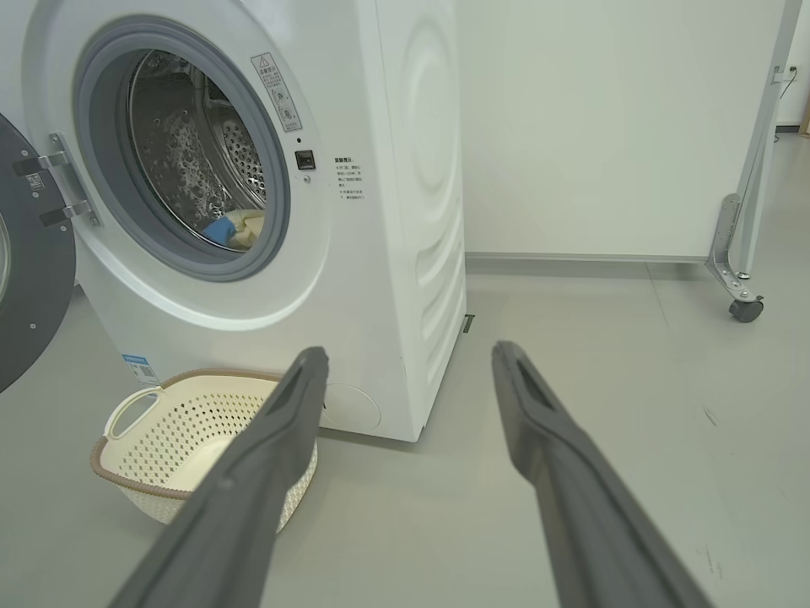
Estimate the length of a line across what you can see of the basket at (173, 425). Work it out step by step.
Actual size ≈ 23.0 cm
Opposite edges: (122, 491), (219, 369)
Apparent size = √((219 - 122)² + (491 - 369)²) = 156 px
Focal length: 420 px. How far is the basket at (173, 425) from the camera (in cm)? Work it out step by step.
Depth = focal length × actual size / apparent size = 420 × 23.0 / 156 = 61.9 cm
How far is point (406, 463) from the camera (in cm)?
67.4
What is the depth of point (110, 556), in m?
0.578
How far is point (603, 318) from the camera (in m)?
0.972
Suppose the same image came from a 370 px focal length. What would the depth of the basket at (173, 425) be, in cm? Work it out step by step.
Depth = focal length × actual size / apparent size = 370 × 23.0 / 156 = 54.6 cm
